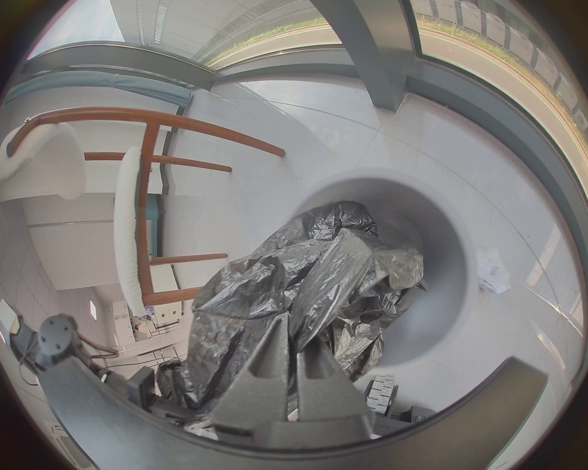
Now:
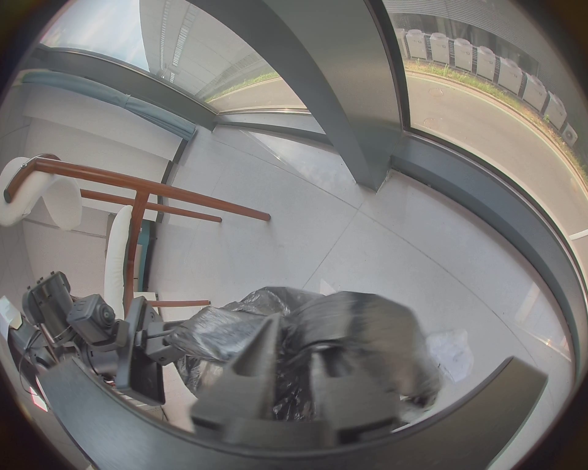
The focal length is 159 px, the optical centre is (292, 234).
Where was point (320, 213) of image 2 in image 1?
[339, 138]
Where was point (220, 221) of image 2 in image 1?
[230, 171]
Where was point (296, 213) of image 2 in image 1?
[313, 142]
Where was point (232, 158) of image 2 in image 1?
[236, 108]
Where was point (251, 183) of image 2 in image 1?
[260, 125]
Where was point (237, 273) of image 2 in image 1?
[253, 217]
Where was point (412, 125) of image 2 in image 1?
[424, 52]
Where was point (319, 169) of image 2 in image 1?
[333, 98]
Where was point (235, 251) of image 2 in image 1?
[249, 195]
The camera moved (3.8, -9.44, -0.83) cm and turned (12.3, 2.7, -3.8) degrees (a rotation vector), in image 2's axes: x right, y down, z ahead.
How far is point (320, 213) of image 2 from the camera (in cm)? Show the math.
Match in image 1: (339, 138)
Lens distortion: too large to triangulate
Depth: about 39.8 cm
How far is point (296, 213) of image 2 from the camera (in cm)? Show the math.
Match in image 1: (313, 142)
Lens distortion: too large to triangulate
Depth: about 44.2 cm
